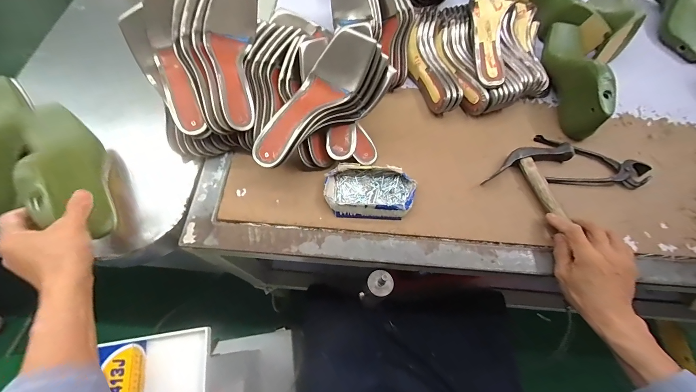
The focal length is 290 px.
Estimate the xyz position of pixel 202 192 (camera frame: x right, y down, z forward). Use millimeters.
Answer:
(-225, -5, 456)

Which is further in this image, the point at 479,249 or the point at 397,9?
the point at 397,9

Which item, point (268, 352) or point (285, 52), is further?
point (268, 352)

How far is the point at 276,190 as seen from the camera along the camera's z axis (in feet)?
1.498

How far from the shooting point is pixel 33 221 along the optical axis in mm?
337

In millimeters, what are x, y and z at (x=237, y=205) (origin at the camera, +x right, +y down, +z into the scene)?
(-168, 14, 446)

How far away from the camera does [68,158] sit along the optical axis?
1.312ft

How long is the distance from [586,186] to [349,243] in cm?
38.1

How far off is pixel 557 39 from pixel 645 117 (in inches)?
8.25

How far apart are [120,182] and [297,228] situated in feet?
1.014

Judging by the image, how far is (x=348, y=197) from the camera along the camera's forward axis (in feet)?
1.475

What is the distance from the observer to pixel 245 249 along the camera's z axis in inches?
16.65

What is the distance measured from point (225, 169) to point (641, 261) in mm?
627

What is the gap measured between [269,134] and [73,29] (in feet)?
1.810

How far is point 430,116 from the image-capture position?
52.6 cm

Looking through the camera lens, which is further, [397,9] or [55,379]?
[397,9]

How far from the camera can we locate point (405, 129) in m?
0.522

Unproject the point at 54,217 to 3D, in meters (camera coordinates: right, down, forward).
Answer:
(-0.344, 0.025, 0.343)

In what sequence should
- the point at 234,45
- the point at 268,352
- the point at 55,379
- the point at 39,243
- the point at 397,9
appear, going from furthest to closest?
the point at 268,352 → the point at 397,9 → the point at 234,45 → the point at 39,243 → the point at 55,379

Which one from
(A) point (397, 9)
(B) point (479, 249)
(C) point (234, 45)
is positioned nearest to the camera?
(B) point (479, 249)

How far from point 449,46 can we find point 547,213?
1.079 feet

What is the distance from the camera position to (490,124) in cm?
53.0

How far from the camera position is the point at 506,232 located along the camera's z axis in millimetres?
447
